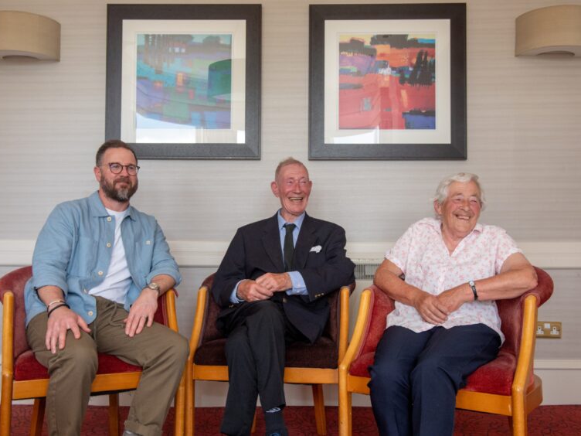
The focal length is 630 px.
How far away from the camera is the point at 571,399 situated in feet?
11.7

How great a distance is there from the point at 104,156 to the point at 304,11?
1.48 m

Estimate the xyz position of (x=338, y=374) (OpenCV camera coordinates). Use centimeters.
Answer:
(20, 65, 264)

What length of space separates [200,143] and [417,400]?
1936mm

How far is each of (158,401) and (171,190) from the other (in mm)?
1457

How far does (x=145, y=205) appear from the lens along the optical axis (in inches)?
143

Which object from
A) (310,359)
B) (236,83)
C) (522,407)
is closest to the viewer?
(522,407)

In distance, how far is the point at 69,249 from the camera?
2.71 metres

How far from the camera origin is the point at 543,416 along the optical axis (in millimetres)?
3351

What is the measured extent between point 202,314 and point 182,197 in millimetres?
977

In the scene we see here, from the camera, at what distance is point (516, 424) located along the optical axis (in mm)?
2234

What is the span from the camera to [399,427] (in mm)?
2380

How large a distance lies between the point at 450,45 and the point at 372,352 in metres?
1.86

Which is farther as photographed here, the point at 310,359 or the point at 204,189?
the point at 204,189

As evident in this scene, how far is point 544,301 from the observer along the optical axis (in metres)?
2.51

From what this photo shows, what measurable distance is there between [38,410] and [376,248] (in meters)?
1.92

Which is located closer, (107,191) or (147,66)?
(107,191)

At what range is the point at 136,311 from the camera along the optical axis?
2657 millimetres

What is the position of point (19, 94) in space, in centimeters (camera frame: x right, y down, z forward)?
(-156, -71, 362)

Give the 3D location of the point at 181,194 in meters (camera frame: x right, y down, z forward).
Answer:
(-0.63, -0.14, 3.62)

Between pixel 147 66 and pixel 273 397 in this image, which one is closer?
pixel 273 397

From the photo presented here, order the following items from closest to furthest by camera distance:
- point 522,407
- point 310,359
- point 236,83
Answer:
point 522,407 < point 310,359 < point 236,83

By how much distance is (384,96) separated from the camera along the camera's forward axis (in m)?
3.58
